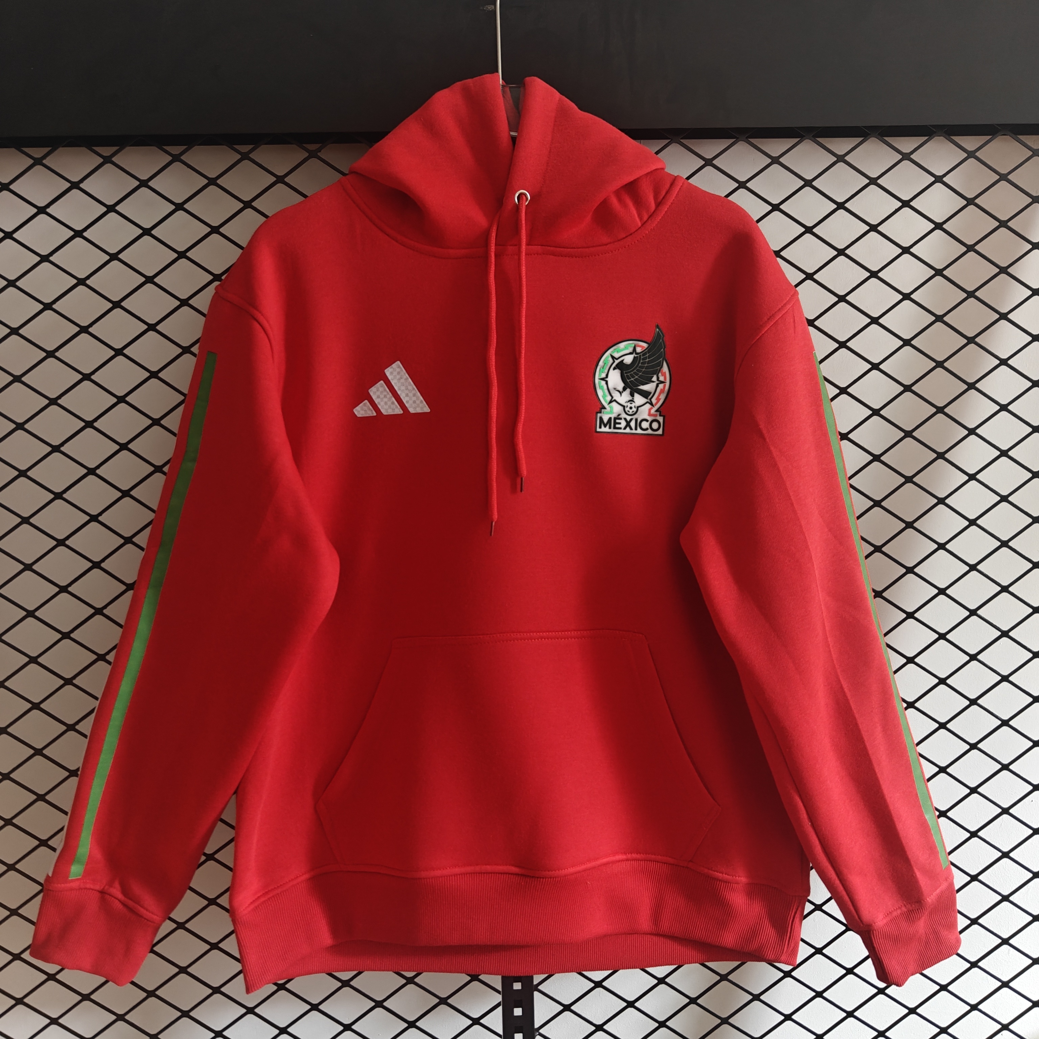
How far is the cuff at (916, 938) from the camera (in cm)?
81.5
